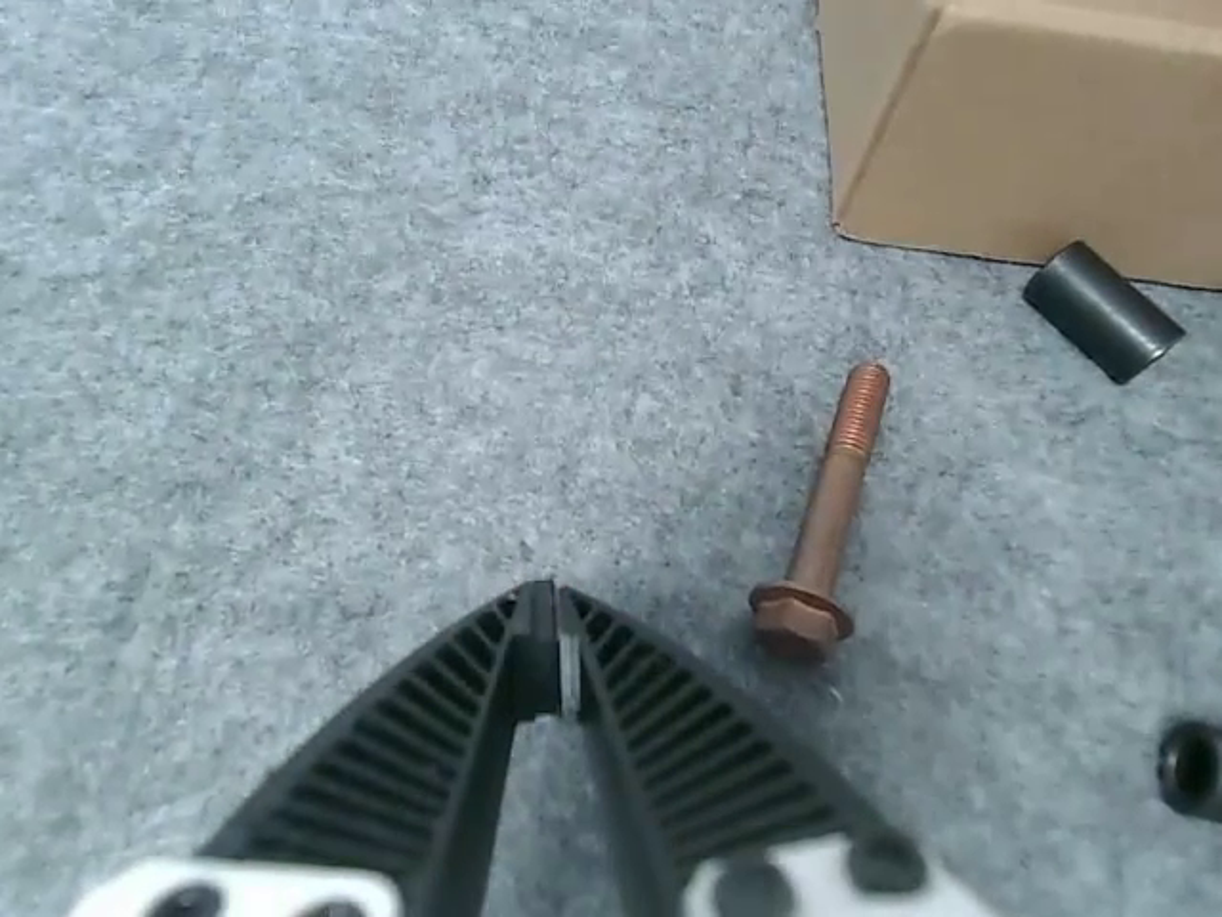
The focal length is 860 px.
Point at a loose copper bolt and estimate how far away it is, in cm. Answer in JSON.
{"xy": [825, 505], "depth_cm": 18.3}
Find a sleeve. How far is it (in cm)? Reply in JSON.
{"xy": [1102, 312], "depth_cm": 21.0}
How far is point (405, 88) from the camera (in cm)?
23.7
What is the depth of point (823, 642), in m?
0.16
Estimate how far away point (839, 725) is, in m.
0.17
